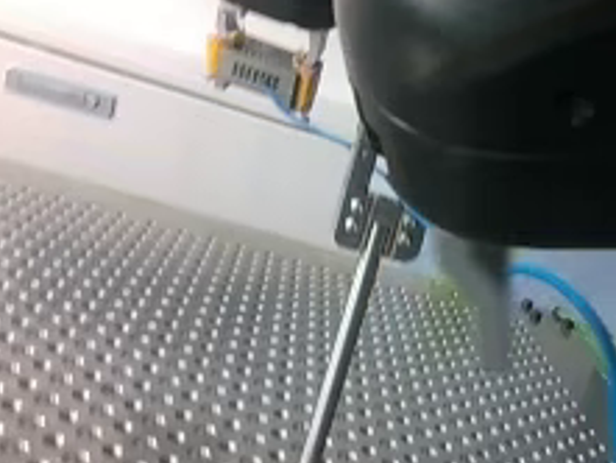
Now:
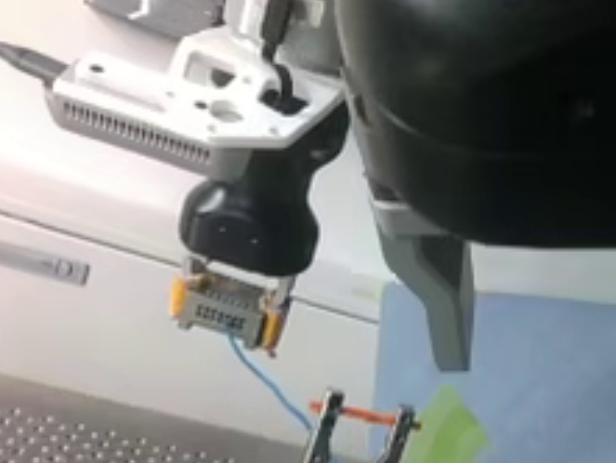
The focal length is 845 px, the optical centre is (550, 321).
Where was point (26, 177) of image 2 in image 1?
[45, 13]
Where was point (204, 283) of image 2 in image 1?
[238, 41]
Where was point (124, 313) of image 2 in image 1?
[152, 147]
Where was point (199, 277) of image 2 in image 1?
[233, 35]
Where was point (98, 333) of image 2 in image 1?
[129, 166]
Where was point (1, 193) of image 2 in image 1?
[23, 24]
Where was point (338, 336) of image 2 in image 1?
hidden
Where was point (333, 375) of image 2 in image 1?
hidden
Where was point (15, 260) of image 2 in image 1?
[41, 91]
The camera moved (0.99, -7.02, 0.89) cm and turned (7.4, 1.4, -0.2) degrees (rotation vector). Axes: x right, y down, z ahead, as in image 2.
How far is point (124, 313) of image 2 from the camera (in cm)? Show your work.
Match in image 1: (152, 147)
Lens distortion: small
Without the rotation = (152, 147) rotated by (-7.4, -1.4, 0.2) degrees = (134, 256)
Disparity in y = 256 - 313 = -57 px
Pixels from centre = 256 - 321 = -65 px
Depth = (focal length × move down - pixels from centre × move ahead) / disparity = (845 × (-7.02) - (-65) × 0.89) / (-57) = (-5931.9 - (-57.85)) / (-57) = -5874.05 / (-57) = 103.1 cm
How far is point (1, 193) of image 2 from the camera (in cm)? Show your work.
Match in image 1: (23, 24)
Lens distortion: small
Without the rotation = (23, 24) rotated by (-7.4, -1.4, 0.2) degrees = (15, 137)
Disparity in y = 137 - 193 = -56 px
Pixels from centre = 137 - 321 = -184 px
Depth = (focal length × move down - pixels from centre × move ahead) / disparity = (845 × (-7.02) - (-184) × 0.89) / (-56) = (-5931.9 - (-163.76)) / (-56) = -5768.14 / (-56) = 103.0 cm
